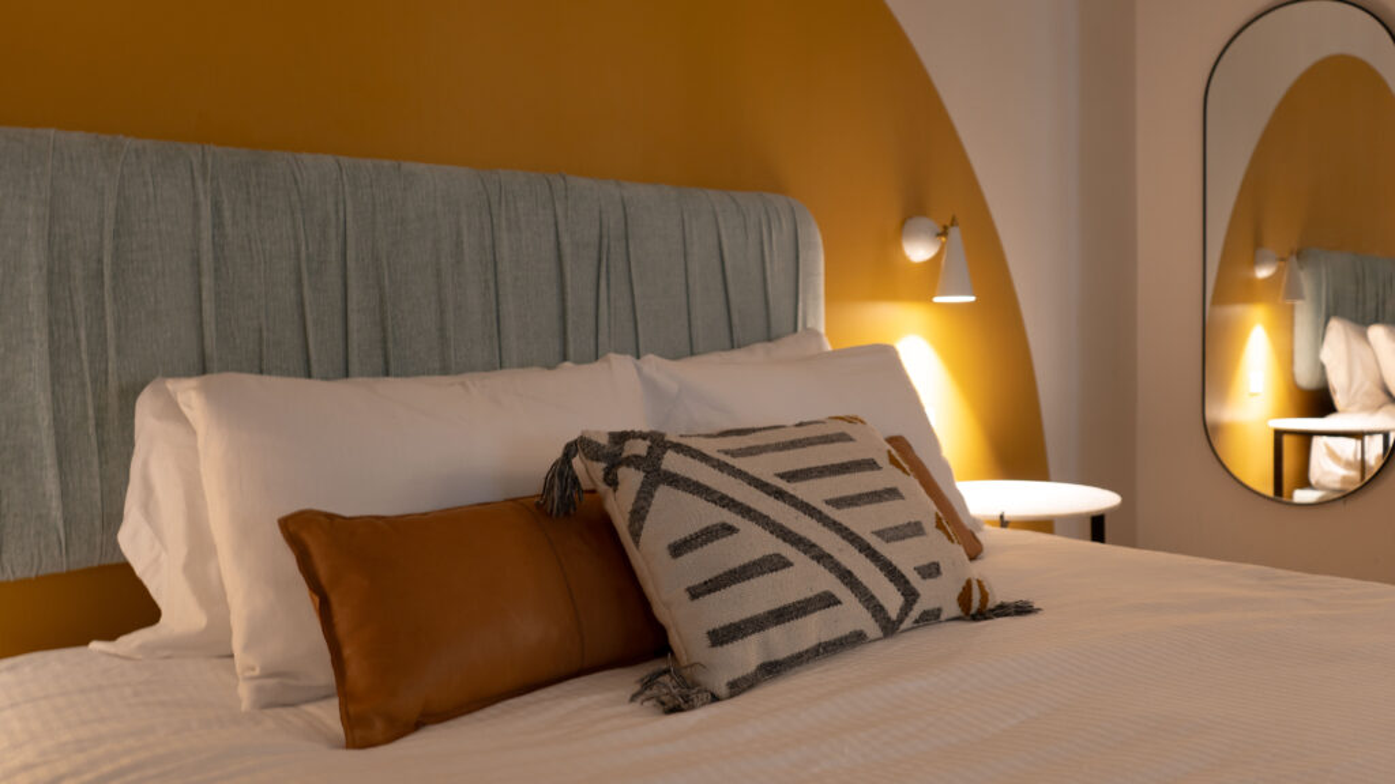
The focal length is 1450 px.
The photo places the gray tassel on pillow near <672, 689> at a depth of 1.54m.
The object referred to as the patterned throw pillow near <771, 547> is roughly 0.57m long.
Between the round white side table near <1040, 502> and the brown leather lumbar pillow near <465, 609>, the object deeper in the scene is the round white side table.
In this image, the depth of the patterned throw pillow near <771, 547> is roughly 1.61m.
The Euclidean distance from the patterned throw pillow near <771, 547> to the round white side table near <1040, 502> measures 1.22m.
